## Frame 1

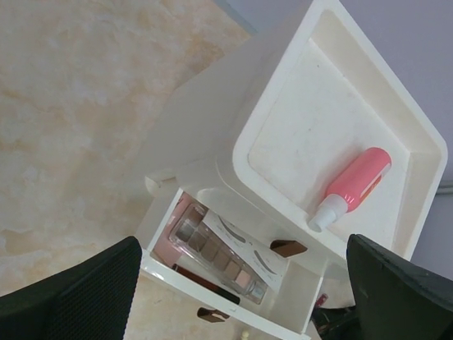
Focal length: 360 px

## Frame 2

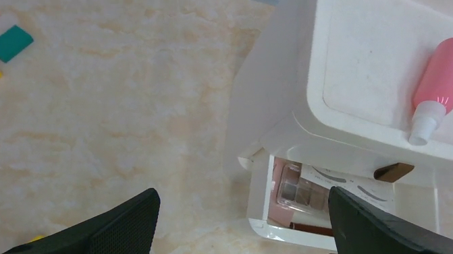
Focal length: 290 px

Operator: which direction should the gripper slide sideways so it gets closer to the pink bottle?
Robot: right
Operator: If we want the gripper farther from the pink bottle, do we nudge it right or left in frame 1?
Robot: left
